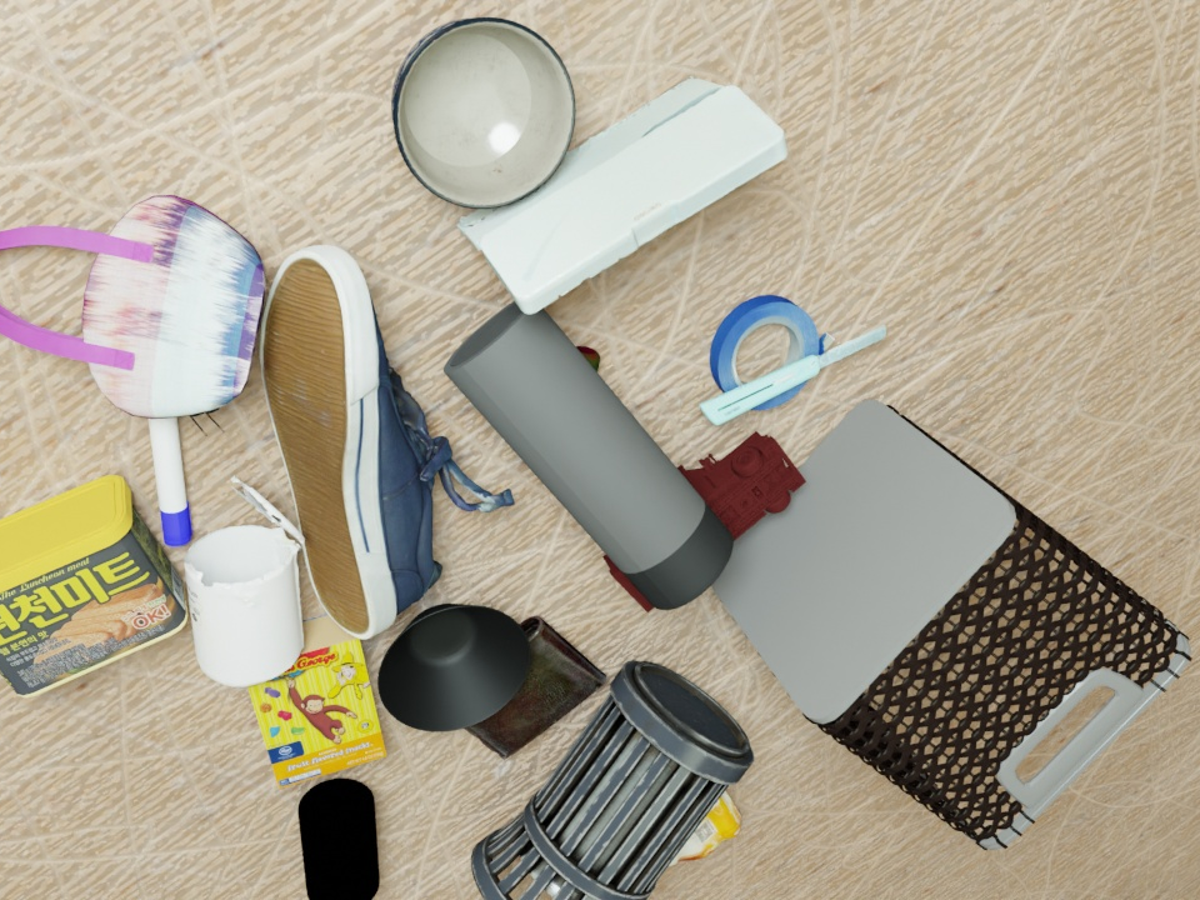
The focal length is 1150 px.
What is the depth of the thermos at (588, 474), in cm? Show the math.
Edge pixels: (479, 327), (709, 588)
Actual size across the view ~ 25.3 cm
Size in the image = sqrt((709 - 479)**2 + (588 - 327)**2) = 348 px
Depth = focal length * actual size / size in the image = 1150 * 25.3 / 348 = 83.6 cm
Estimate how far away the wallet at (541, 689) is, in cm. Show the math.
Edge pixels: (571, 644), (483, 743)
Actual size across the view ~ 11.5 cm
Size in the image = sqrt((571 - 483)**2 + (743 - 644)**2) = 132 px
Depth = focal length * actual size / size in the image = 1150 * 11.5 / 132 = 100.2 cm
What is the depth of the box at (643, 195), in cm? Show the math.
Edge pixels: (493, 268), (758, 106)
Actual size across the view ~ 20.1 cm
Size in the image = sqrt((758 - 493)**2 + (268 - 106)**2) = 311 px
Depth = focal length * actual size / size in the image = 1150 * 20.1 / 311 = 74.3 cm
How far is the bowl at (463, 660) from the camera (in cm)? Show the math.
Edge pixels: (379, 668), (529, 668)
Actual size across the view ~ 12.2 cm
Size in the image = 529 - 379 = 150 px
Depth = focal length * actual size / size in the image = 1150 * 12.2 / 150 = 93.5 cm
